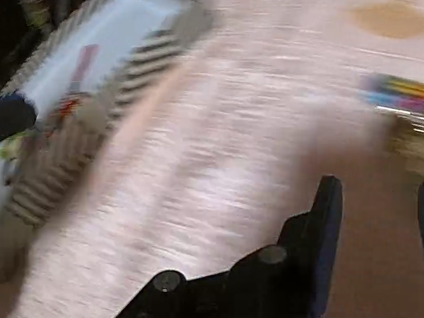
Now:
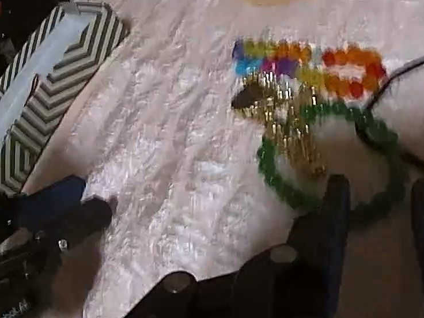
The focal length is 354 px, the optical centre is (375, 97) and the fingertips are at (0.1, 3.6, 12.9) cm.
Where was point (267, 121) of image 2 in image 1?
[412, 157]
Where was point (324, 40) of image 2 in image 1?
out of view
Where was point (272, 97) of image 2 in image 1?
[420, 136]
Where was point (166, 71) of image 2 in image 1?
[279, 83]
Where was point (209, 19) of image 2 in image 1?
[321, 35]
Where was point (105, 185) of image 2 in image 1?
[207, 191]
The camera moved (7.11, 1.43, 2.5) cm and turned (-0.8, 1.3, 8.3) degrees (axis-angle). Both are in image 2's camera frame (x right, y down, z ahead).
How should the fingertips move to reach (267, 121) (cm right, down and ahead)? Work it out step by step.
Match in image 1: (412, 157)
Lens distortion: small
Without the rotation = (412, 157) rotated by (0.8, -1.3, -8.3) degrees = (412, 146)
Disparity in x = 412 - 267 = 145 px
Pixels from centre = 412 - 375 = 37 px
Depth = (focal length · move right - pixels from centre · move ahead) / disparity = (354 · 7.11 - 37 · 2.5) / 145 = (2516.94 - 92.5) / 145 = 2424.44 / 145 = 16.7 cm
Right of the camera ≈ -5.3 cm
Down from the camera ≈ 1.2 cm
Offset = (right, down, depth) - fingertips = (-5.3, 1.2, 16.7) - (0.1, 3.6, 12.9) = (-5.4, -2.4, 3.8) cm
Between the fingers? no
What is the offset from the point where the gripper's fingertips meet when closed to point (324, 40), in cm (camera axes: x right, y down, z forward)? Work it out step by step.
Match in image 1: out of view, so can't triangulate
Depth by eye ≈ 19.5 cm
Right of the camera = (x - centre x) · depth / focal length = (324 - 375) · 19.5 / 354 = -2.8 cm
Down from the camera = (y - centre y) · depth / focal length = (40 - 97) · 19.5 / 354 = -3.1 cm
Offset = (right, down, depth) - fingertips = (-2.8, -3.1, 19.5) - (0.1, 3.6, 12.9) = (-2.9, -6.7, 6.6) cm
Between the fingers? no
